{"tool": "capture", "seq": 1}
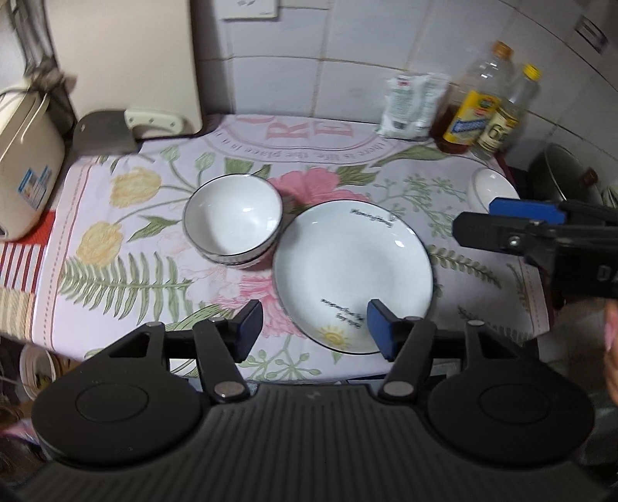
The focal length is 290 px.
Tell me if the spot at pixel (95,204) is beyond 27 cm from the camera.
Yes.
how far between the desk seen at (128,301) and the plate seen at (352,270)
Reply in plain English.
roughly 31.7 cm
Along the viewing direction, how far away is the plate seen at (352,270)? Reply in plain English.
I'd say 38.2 cm.
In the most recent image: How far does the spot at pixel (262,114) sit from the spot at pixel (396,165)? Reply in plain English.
Just about 27.0 cm.
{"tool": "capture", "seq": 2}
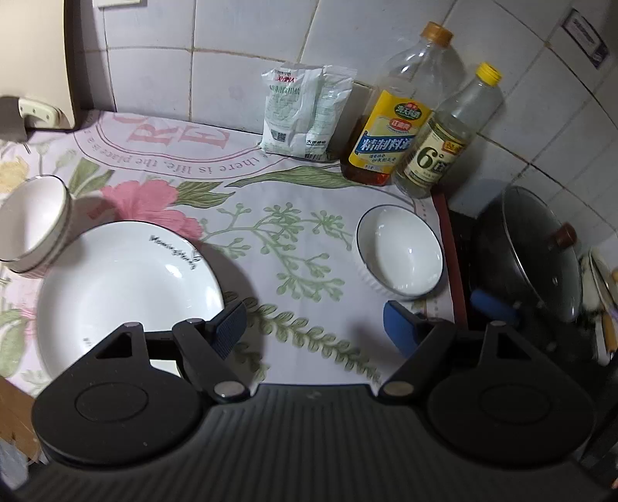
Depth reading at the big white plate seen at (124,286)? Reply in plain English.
Somewhere near 25.3 cm.
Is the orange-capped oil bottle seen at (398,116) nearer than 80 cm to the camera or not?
Yes.
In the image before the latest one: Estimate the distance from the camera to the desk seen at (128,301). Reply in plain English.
It's 33.7 cm away.
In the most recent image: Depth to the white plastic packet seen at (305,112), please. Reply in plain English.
Somewhere near 36.2 cm.
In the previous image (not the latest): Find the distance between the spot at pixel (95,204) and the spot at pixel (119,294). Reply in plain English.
Roughly 17.4 cm in a straight line.
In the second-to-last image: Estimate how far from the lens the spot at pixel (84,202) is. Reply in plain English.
I'd estimate 38.5 cm.
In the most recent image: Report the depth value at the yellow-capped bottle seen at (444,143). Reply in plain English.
It's about 35.5 cm away.
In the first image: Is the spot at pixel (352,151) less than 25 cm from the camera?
No.
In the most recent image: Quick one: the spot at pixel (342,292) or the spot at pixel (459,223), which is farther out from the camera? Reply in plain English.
It's the spot at pixel (459,223).
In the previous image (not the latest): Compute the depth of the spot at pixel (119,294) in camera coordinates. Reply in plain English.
About 33.9 cm from the camera.
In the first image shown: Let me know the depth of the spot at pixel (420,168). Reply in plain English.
Somewhere near 49.8 cm.
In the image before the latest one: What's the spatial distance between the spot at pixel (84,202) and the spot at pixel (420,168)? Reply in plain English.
Just about 61.3 cm.
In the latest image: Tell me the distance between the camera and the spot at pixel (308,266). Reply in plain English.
Close to 34.5 cm.
